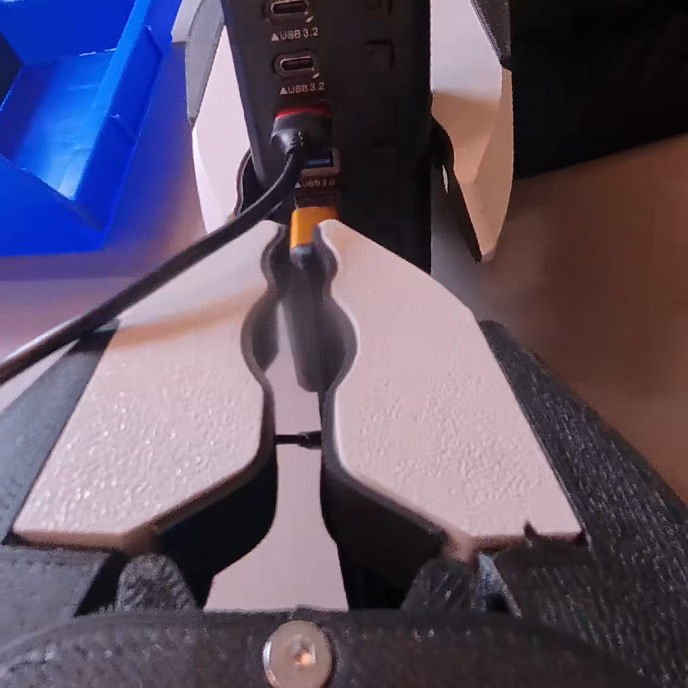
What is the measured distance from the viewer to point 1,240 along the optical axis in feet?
0.992

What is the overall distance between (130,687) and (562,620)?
0.041m

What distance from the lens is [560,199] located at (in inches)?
10.67

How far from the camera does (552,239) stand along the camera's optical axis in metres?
0.263

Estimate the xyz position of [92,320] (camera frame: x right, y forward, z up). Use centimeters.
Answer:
(-4.2, 9.2, 0.5)

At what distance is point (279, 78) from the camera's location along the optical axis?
12.9 cm

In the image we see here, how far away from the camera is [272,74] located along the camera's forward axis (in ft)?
0.423

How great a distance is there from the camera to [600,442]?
0.080 m

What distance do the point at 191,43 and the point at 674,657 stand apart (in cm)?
20.3

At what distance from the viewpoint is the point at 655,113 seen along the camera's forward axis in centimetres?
26.4

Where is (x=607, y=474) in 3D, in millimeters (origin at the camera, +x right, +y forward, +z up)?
(32, 76, -15)

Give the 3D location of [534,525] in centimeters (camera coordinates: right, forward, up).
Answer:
(2.1, 7.0, -2.0)

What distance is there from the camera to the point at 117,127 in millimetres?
294

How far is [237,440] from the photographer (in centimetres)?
7.6
